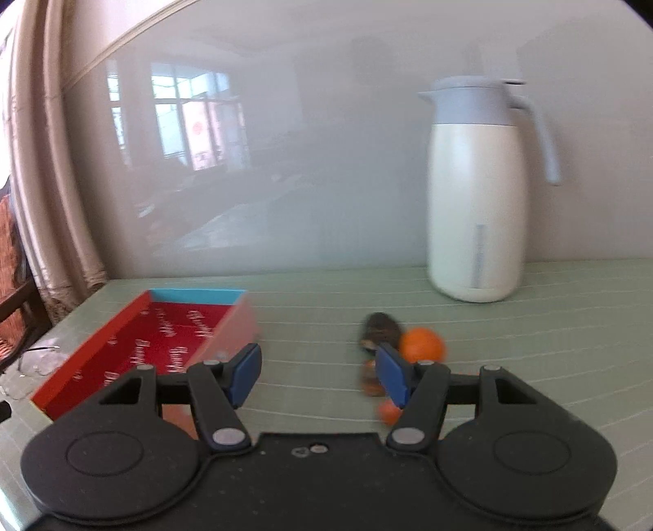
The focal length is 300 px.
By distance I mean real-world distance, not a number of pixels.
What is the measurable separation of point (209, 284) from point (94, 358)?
0.272 meters

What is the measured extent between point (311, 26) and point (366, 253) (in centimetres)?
39.2

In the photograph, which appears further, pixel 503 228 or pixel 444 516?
pixel 503 228

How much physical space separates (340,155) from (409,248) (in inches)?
7.27

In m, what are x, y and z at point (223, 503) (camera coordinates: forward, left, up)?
(0.038, 0.016, -0.037)

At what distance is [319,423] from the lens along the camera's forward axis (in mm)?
240

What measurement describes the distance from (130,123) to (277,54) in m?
0.354

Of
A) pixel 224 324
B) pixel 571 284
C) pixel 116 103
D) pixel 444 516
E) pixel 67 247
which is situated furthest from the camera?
pixel 67 247

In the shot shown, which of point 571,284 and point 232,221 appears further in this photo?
point 232,221

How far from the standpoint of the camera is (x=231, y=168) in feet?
1.629

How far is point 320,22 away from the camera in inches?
13.76

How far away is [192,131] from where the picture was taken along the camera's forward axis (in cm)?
48.1

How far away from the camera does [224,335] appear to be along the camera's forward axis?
11.54 inches

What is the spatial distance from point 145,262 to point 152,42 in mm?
507

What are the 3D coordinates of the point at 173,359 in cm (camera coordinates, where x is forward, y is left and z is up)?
(33.9, 18.1, -10.1)

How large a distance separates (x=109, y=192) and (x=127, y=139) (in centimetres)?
14.7

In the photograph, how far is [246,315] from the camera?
342 millimetres

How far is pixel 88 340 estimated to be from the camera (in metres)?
0.285

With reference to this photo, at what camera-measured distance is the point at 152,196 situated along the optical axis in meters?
0.564

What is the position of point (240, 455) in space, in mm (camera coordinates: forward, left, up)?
(51, 15, -35)

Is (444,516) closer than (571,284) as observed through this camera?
Yes

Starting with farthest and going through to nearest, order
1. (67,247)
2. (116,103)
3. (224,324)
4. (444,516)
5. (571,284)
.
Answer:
(67,247) → (116,103) → (571,284) → (224,324) → (444,516)

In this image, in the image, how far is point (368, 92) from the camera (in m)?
0.390
